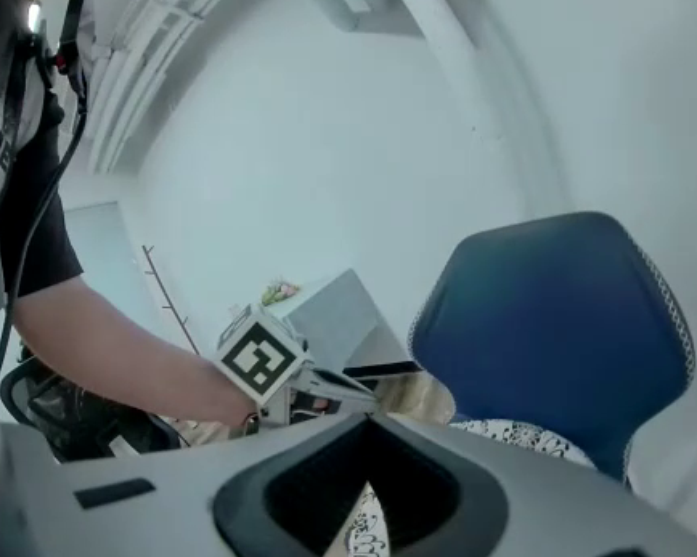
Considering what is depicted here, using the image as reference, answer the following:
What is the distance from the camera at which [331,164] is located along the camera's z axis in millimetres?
1275

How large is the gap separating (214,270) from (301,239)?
997mm

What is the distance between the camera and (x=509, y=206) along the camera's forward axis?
21.33 inches

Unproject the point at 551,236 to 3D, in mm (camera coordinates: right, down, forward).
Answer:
(301, -69, 295)

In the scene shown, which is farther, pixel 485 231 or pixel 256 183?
pixel 256 183

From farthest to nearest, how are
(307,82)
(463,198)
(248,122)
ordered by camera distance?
(248,122)
(307,82)
(463,198)

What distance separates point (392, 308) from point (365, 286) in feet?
0.675

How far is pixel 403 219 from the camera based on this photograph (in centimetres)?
119.9

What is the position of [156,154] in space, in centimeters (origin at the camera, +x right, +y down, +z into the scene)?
(-189.5, -124.8, 195.7)

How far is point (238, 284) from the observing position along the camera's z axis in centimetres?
188.6

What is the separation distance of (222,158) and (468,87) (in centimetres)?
167.1

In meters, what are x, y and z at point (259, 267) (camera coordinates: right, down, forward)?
(-0.647, -0.087, 1.721)

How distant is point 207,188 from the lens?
5.687ft

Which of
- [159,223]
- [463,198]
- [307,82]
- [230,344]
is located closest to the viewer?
[230,344]

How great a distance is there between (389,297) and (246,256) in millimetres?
1098

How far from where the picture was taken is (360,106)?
43.86 inches

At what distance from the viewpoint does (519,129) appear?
680mm

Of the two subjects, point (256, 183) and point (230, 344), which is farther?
point (256, 183)

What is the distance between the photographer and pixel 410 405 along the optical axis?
1.218m

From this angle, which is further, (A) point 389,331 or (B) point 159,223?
(B) point 159,223

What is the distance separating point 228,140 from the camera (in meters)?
1.519

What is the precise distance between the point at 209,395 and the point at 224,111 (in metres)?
1.964

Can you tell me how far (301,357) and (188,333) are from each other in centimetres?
301.7
